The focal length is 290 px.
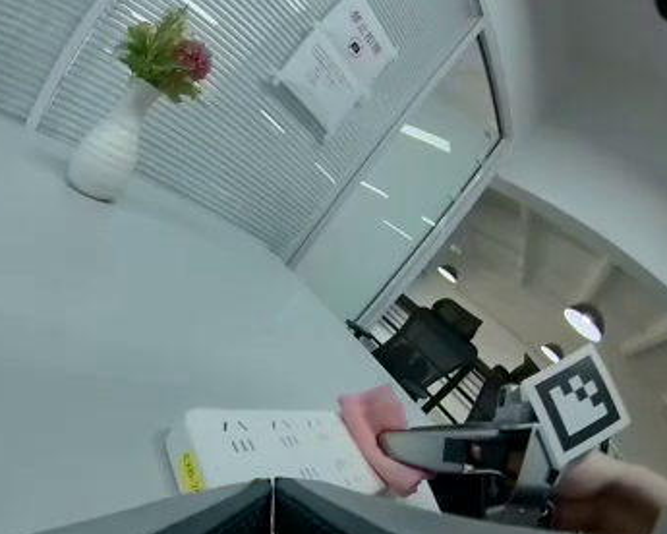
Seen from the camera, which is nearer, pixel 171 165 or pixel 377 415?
pixel 377 415

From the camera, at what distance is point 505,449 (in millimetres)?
182

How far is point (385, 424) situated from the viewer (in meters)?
0.243

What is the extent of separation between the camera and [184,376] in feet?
0.651

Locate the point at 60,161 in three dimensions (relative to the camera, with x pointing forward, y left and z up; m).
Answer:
(0.446, 0.532, 0.252)

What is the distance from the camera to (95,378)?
13.5 cm

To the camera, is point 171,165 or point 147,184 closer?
point 147,184

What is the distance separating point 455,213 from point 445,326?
0.864 metres

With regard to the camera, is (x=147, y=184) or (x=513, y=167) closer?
(x=147, y=184)

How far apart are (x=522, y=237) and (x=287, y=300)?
174.63 inches

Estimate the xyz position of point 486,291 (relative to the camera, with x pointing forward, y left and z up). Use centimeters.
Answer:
(423.1, -226.8, -28.4)

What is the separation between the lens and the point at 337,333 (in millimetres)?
670

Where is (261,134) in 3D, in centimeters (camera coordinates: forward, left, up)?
(104.2, 24.4, 49.2)

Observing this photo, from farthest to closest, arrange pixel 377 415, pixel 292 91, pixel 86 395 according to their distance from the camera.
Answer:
pixel 292 91, pixel 377 415, pixel 86 395

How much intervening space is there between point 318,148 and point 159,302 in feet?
3.611

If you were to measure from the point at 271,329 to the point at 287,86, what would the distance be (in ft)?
3.123

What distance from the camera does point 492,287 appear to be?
13.820 ft

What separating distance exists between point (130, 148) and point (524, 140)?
2921mm

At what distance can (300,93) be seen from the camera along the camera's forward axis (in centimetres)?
104.9

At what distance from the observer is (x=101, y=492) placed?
80 mm

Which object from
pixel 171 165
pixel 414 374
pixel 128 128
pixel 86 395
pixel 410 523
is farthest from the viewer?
pixel 414 374

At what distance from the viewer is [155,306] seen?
0.839ft

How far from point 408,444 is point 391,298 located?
206.1 cm
